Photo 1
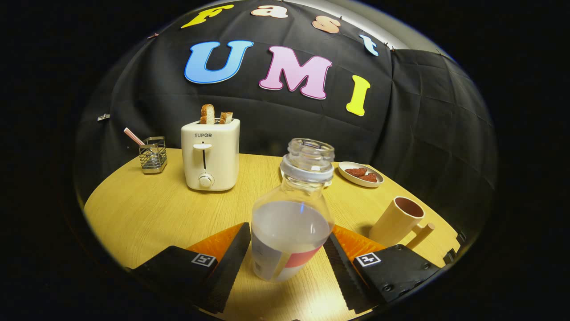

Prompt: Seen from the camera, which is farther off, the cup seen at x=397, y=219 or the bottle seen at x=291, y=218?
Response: the cup

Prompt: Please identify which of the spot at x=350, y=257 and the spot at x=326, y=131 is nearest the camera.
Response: the spot at x=350, y=257

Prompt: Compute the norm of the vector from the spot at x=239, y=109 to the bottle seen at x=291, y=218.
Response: about 0.616 m

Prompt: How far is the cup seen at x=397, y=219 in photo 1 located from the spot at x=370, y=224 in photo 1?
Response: about 0.115 m

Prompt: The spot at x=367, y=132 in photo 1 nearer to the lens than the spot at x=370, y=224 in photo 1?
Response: no

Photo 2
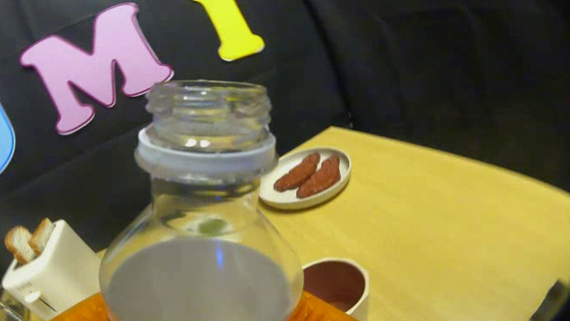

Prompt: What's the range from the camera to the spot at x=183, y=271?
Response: about 0.067 m

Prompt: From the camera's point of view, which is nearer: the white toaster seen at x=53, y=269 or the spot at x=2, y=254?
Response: the white toaster seen at x=53, y=269

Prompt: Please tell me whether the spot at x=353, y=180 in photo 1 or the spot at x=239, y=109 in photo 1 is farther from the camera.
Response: the spot at x=239, y=109 in photo 1

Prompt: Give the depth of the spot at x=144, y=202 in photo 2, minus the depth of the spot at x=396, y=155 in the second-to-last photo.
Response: -0.194 m

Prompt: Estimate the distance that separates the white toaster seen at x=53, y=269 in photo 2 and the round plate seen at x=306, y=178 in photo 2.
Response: about 0.510 m

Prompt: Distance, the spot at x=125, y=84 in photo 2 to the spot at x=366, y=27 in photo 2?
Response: about 0.820 m

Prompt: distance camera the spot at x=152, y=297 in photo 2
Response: about 0.064 m

